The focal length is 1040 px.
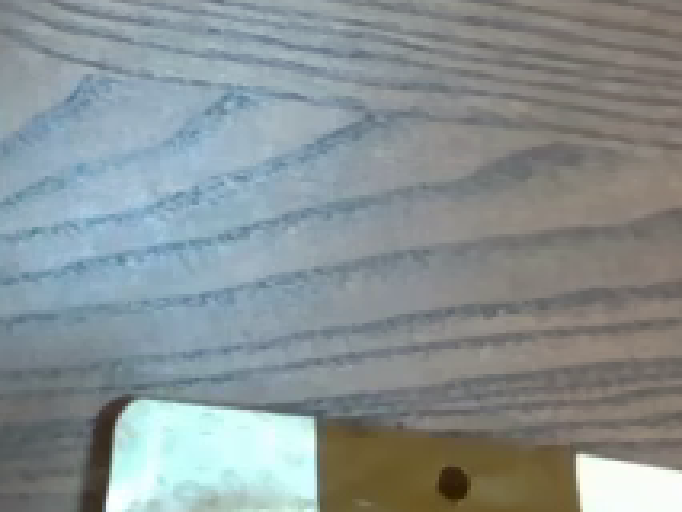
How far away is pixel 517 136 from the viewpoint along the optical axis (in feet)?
0.843

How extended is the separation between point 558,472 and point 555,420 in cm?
1.3

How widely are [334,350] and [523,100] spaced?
75 mm

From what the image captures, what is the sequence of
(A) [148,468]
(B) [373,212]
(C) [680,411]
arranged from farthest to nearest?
(C) [680,411], (B) [373,212], (A) [148,468]

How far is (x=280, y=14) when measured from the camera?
0.232 m

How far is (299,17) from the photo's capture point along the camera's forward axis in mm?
234

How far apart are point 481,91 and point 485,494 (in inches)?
3.62

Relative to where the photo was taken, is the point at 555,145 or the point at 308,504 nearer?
the point at 308,504

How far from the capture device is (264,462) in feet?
0.722

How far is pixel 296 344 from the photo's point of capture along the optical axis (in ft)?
0.773

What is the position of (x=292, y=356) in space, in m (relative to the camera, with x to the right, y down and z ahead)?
(-0.012, 0.023, 0.236)

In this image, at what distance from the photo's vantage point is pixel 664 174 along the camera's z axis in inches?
10.77

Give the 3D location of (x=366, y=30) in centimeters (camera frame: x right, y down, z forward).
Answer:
(0.5, -5.1, 24.1)

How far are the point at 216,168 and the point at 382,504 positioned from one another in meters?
0.080

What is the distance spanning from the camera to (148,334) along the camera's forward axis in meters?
0.222

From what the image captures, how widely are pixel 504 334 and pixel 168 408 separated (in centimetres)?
8.5

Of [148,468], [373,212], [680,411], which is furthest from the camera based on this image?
[680,411]

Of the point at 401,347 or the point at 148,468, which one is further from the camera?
the point at 401,347

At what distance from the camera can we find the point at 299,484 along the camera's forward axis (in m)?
0.221

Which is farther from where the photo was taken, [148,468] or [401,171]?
[401,171]

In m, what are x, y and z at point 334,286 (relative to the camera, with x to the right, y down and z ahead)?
(-0.002, 0.007, 0.239)

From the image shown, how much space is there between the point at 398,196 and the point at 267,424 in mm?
61

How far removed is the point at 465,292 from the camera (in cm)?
25.2
